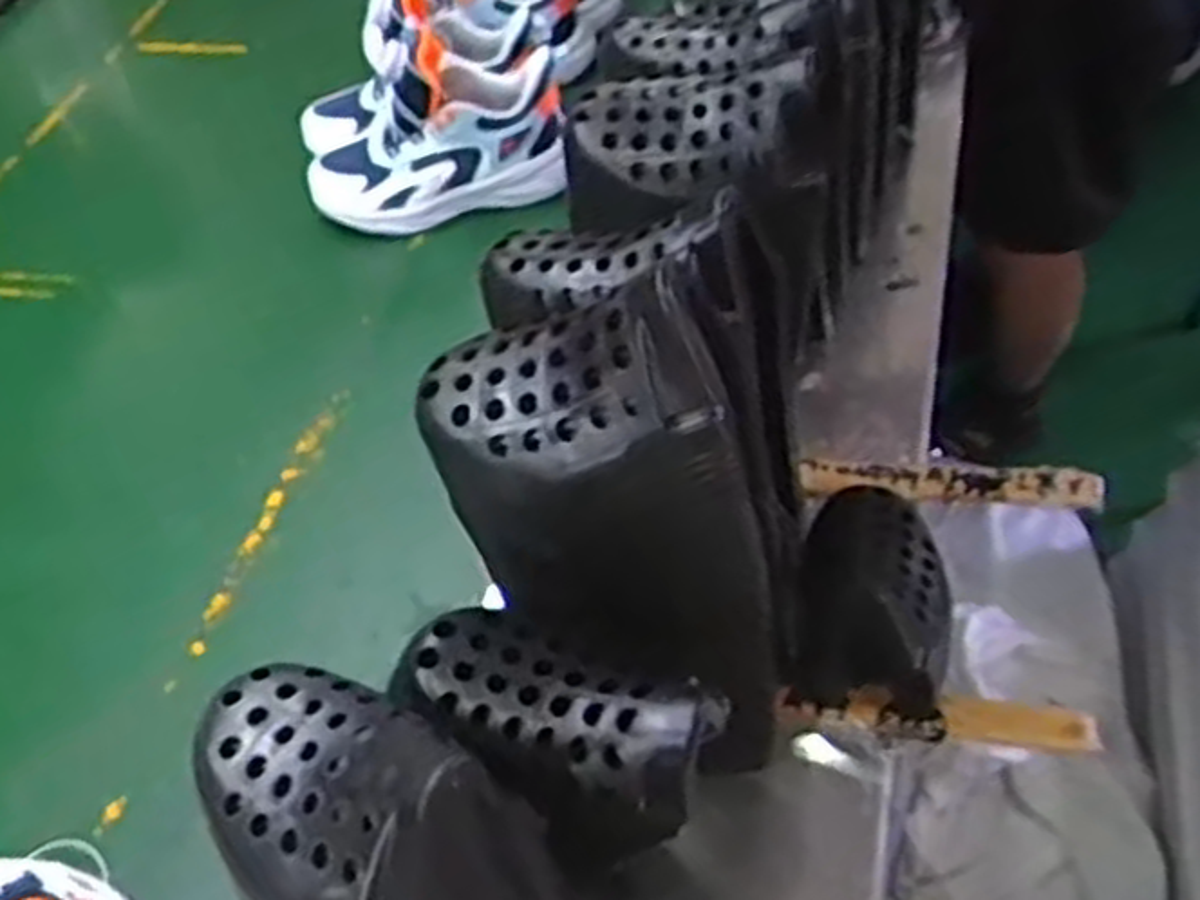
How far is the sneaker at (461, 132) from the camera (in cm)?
96.2
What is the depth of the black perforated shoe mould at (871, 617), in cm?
61.5
